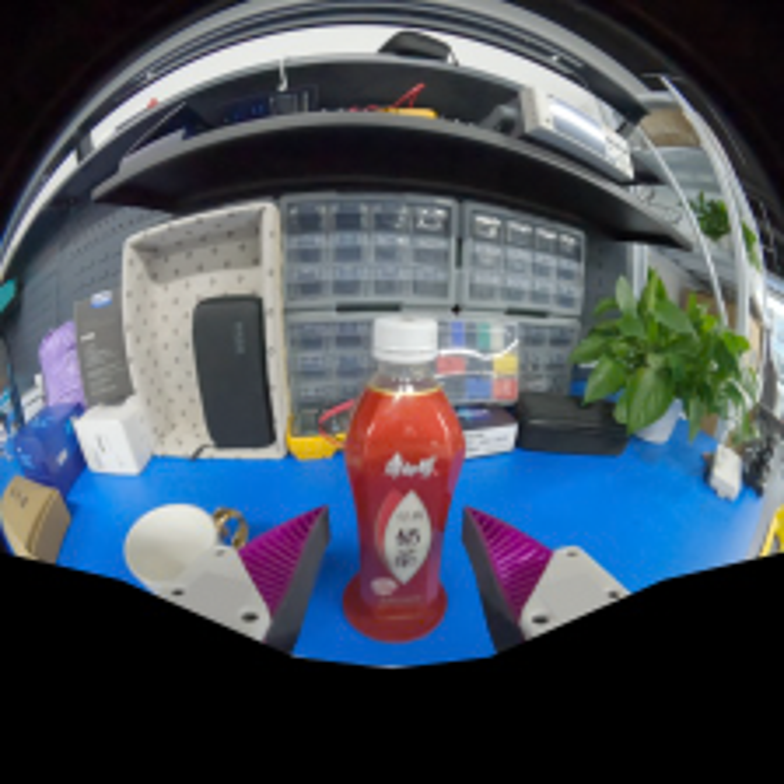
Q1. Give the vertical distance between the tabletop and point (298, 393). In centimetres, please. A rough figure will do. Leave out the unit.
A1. 6

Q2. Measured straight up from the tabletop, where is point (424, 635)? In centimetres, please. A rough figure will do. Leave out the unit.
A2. 0

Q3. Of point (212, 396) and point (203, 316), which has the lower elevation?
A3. point (212, 396)

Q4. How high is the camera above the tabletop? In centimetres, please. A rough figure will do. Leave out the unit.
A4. 25

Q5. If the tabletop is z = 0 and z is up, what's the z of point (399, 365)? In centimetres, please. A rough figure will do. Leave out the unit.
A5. 21

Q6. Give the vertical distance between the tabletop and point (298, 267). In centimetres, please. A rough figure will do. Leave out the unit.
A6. 27

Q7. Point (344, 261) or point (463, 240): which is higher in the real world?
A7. point (463, 240)

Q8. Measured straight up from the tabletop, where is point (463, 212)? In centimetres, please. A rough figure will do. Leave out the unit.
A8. 37

